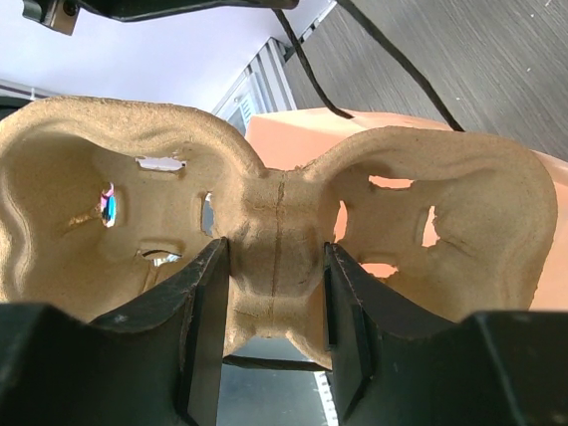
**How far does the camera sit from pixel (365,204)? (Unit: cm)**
17.2 centimeters

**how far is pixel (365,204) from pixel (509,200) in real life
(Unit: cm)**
5.6 centimeters

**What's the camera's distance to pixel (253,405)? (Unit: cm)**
65.8 centimeters

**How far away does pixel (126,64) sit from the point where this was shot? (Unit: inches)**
26.9 inches

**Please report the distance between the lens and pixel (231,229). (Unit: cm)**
14.6 centimeters

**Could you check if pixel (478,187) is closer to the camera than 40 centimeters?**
Yes

